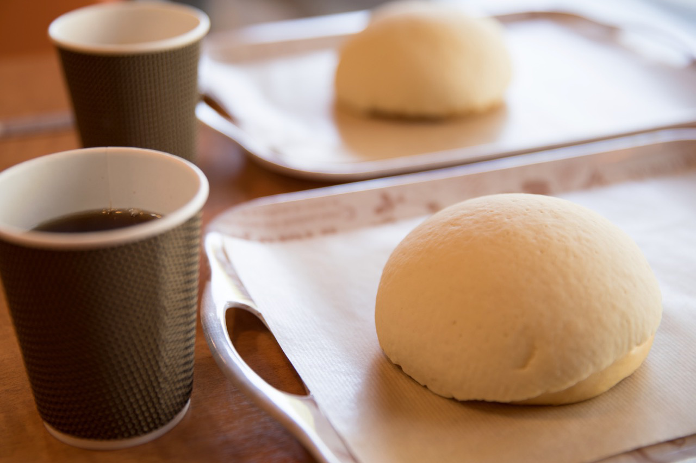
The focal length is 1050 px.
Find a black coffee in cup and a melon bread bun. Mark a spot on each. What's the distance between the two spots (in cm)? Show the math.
Black coffee in cup: at (96, 221), depth ≈ 39.6 cm
Melon bread bun: at (517, 302), depth ≈ 38.6 cm
Offset across the image ≈ 16.0 cm
Depth offset = 39.6 - 38.6 = 1.0 cm
Distance = √(offset across the image² + depth offset²) = √(16.0² + 1.0²) = 16.0 cm
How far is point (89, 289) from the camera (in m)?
0.350
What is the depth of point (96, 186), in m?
0.399
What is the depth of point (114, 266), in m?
0.349
